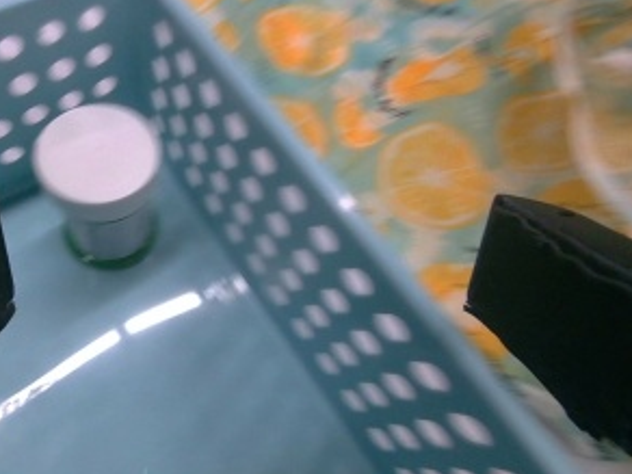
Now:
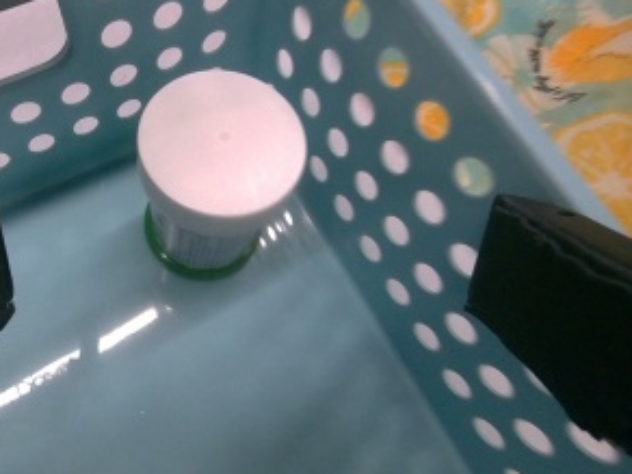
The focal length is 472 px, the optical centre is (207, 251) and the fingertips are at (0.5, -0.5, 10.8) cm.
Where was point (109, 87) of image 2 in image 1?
[26, 124]
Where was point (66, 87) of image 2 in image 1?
out of view
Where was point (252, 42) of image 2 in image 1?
[135, 85]
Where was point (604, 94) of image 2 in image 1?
[424, 110]
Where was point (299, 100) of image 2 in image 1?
[168, 124]
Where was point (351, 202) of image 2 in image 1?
[215, 195]
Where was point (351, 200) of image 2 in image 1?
[215, 194]
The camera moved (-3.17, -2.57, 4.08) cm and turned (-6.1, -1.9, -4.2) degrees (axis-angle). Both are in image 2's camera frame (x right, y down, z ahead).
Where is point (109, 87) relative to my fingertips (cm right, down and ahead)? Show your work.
In image 1: (26, 124)
Lens distortion: small
With the camera's turn undone = (26, 124) rotated by (6.1, 1.9, 4.2) degrees = (49, 57)
Parallax in x = 49 - 109 = -60 px
Pixels from centre = 49 - 207 = -158 px
Depth = (focal length × move right - pixels from centre × move ahead) / parallax = (472 × (-3.17) - (-158) × 4.08) / (-60) = (-1496.24 - (-644.64)) / (-60) = -851.6 / (-60) = 14.2 cm
Right of the camera = (x - centre x) × depth / focal length = (109 - 207) × 14.2 / 472 = -2.9 cm
Down from the camera = (y - centre y) × depth / focal length = (87 - 251) × 14.2 / 472 = -4.9 cm
Offset = (right, down, depth) - fingertips = (-2.9, -4.9, 14.2) - (0.5, -0.5, 10.8) = (-3.4, -4.4, 3.4) cm
Between the fingers? no
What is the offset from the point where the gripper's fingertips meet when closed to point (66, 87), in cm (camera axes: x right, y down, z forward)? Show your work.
In image 1: out of view, so can't triangulate
Estimated depth ≈ 13.1 cm
Right of the camera = (x - centre x) × depth / focal length = (66 - 207) × 13.1 / 472 = -3.9 cm
Down from the camera = (y - centre y) × depth / focal length = (87 - 251) × 13.1 / 472 = -4.6 cm
Offset = (right, down, depth) - fingertips = (-3.9, -4.6, 13.1) - (0.5, -0.5, 10.8) = (-4.4, -4.1, 2.3) cm
Between the fingers? no
